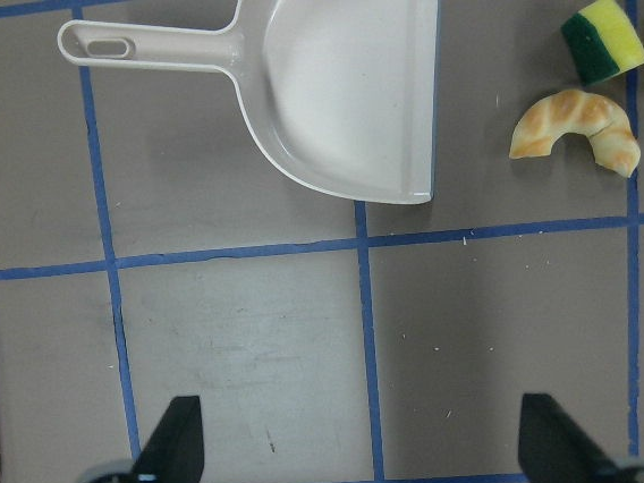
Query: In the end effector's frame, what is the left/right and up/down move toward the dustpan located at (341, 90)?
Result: 0.3 cm left, then 13.0 cm up
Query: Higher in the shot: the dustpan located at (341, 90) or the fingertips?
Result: the dustpan located at (341, 90)
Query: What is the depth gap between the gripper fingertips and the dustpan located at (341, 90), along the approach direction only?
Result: ~34.0 cm
